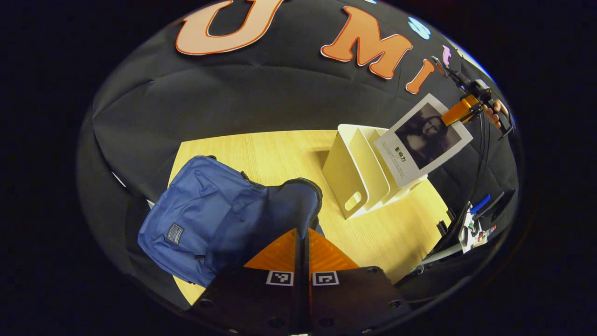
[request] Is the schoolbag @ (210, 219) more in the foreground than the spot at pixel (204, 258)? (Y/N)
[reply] N
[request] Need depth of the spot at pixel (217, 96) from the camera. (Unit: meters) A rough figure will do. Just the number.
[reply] 0.39
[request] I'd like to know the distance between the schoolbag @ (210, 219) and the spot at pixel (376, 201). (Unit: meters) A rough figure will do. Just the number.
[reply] 0.45
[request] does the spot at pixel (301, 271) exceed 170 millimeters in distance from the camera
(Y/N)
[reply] N
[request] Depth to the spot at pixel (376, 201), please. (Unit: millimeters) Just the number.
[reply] 405
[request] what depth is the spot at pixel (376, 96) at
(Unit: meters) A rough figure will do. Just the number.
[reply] 0.57
